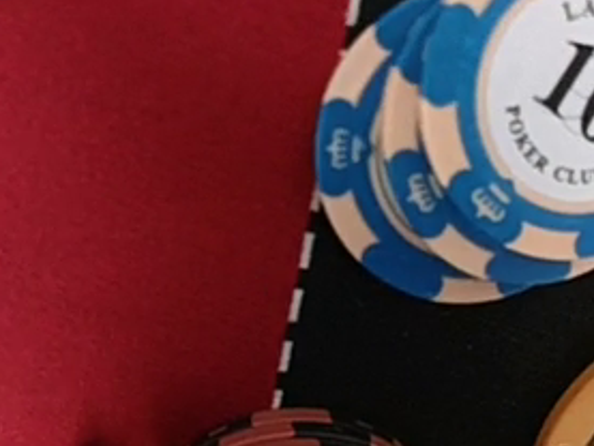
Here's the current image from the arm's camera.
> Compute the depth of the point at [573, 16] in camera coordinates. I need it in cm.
about 7.3 cm
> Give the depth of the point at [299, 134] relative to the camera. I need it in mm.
about 85 mm
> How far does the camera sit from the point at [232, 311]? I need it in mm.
about 92 mm
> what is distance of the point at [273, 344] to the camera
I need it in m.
about 0.094 m
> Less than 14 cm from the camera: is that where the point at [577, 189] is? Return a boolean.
true
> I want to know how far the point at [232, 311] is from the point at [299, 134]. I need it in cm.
about 2.4 cm
